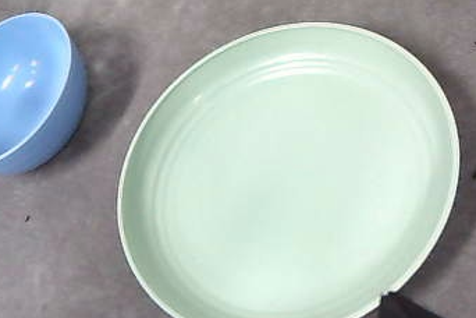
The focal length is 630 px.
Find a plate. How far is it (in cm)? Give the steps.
Position in the image: (290, 175)
Edges: (163, 308), (414, 57)
Size in the image = sqrt((414 - 163)**2 + (308 - 57)**2) = 355 px
Physical size ~ 19.4 cm
Distance = focal length * physical size / size in the image = 630 * 19.4 / 355 = 34.4 cm
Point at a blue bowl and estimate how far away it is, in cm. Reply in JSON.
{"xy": [11, 98], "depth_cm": 52.2}
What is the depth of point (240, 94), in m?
0.41
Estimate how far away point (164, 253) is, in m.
0.38
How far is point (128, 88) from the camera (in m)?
0.48
